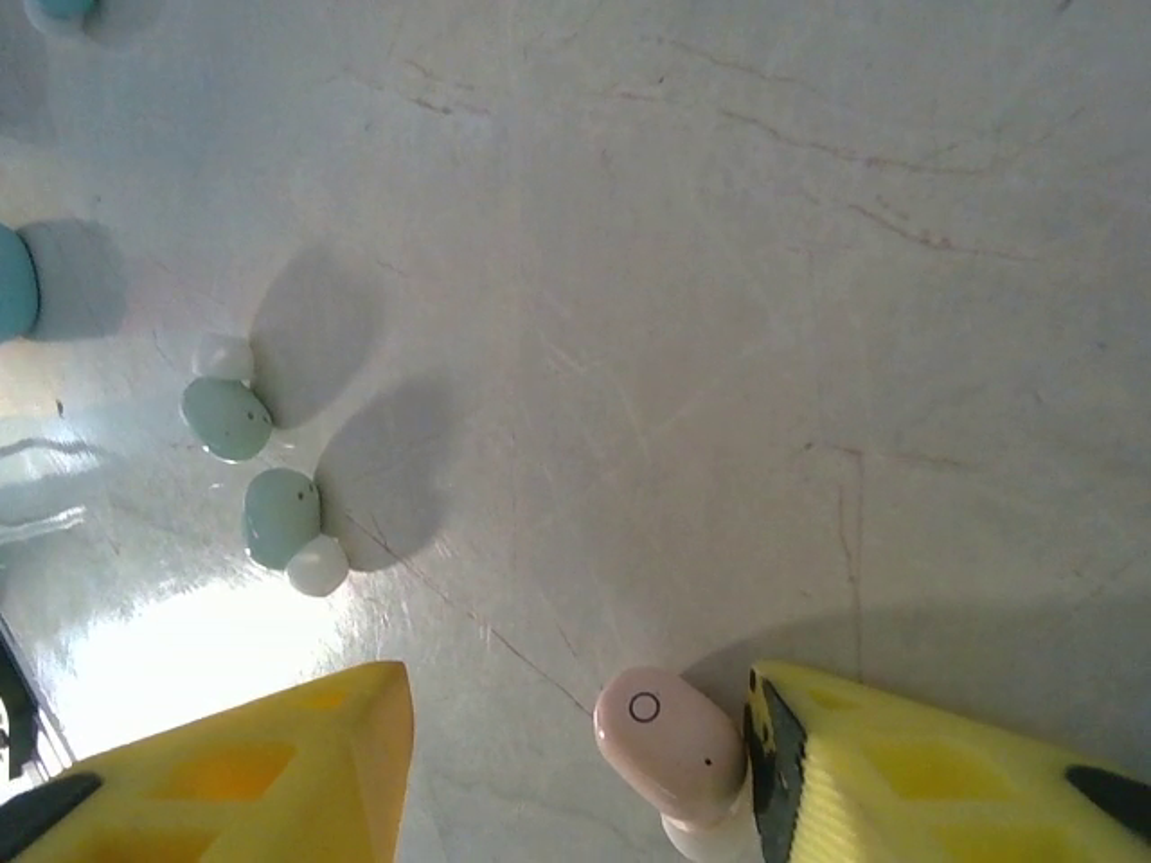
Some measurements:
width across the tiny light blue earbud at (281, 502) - 0.6 in
